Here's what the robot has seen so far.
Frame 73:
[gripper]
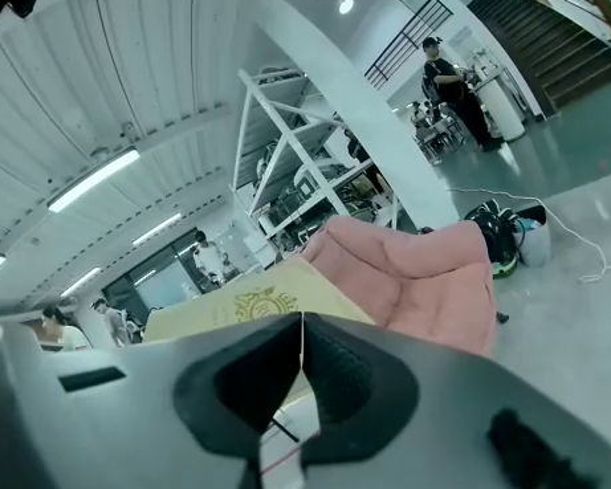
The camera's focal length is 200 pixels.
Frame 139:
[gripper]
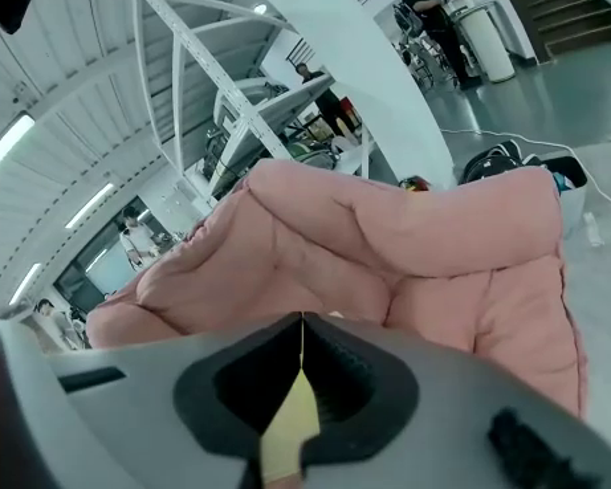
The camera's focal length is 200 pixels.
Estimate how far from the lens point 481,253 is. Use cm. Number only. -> 30
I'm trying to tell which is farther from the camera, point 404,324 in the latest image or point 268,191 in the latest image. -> point 268,191 in the latest image
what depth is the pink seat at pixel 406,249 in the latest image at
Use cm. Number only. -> 40
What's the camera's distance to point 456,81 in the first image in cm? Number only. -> 165
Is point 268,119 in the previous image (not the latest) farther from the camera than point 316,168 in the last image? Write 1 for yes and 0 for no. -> 1
